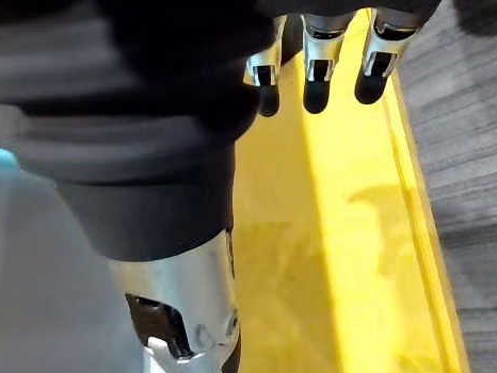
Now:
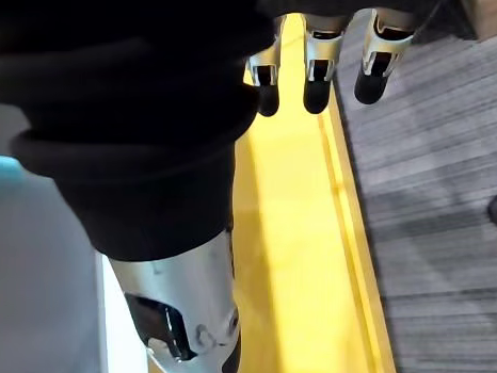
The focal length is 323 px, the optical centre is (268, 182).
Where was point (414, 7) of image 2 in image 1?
on the gripper
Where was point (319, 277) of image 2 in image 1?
[387, 284]
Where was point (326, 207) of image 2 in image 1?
[395, 209]
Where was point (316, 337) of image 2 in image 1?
[384, 349]
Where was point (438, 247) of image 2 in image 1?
out of view
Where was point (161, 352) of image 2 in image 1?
on the gripper
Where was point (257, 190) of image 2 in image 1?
[315, 190]
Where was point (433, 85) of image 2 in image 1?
out of view
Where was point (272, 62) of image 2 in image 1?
on the gripper
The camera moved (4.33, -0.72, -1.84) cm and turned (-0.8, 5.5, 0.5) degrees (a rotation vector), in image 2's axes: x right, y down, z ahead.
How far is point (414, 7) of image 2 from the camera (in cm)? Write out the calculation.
Same point in image 1: it moves with the camera, so can't triangulate
Estimated depth ≈ 7.0 cm
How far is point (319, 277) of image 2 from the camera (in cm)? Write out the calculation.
Same point in image 1: (387, 284)
Lens distortion: small
Corrected for the turn = (387, 284) rotated by (0.8, -5.5, -0.5) degrees = (353, 275)
Parallax in x = 353 − 319 = 34 px
Pixels from centre = 353 − 268 = 85 px
Depth = (focal length × move right − pixels from centre × move ahead) ÷ parallax = (323 × 4.33 − 85 × (-1.84)) ÷ 34 = (1398.59 − (-156.4)) ÷ 34 = 1554.99 ÷ 34 = 45.7 cm
